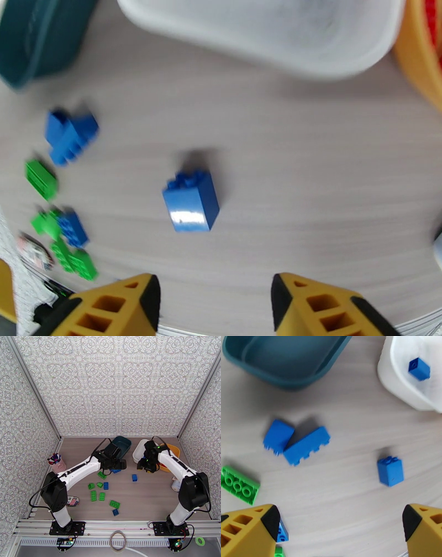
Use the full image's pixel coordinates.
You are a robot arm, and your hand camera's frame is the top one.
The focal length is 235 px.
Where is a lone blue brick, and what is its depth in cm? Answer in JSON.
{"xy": [191, 201], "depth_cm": 17.0}
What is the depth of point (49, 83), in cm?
20.8
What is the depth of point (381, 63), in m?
0.12
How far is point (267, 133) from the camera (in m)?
0.17
